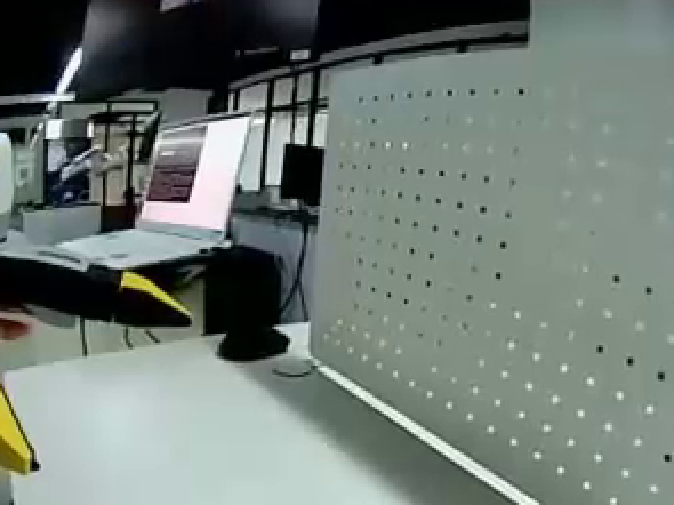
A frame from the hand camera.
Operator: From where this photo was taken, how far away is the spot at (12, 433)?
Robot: Estimated at 5.2 in.
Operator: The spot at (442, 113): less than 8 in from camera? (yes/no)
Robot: No
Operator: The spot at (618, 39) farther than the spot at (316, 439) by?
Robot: About 73.9 in.
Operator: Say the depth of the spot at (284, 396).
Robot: It's 20.3 in away.
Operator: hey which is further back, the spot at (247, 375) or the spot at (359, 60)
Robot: The spot at (359, 60) is more distant.
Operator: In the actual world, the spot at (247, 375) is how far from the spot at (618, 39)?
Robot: approx 113.0 in
